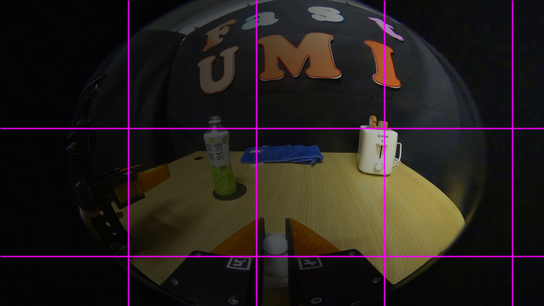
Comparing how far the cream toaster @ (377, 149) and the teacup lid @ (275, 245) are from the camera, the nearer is the teacup lid.
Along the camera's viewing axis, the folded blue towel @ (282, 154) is 62.1 cm out.
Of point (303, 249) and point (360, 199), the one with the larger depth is point (360, 199).
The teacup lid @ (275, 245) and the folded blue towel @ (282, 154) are 53.2 cm apart.
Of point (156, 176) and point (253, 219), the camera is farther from point (253, 219).
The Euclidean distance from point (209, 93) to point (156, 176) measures 71.2 cm.
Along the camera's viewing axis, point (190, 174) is 49.1 cm out.
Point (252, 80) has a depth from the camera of 60.8 cm.
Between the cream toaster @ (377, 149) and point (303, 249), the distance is 43.6 cm.
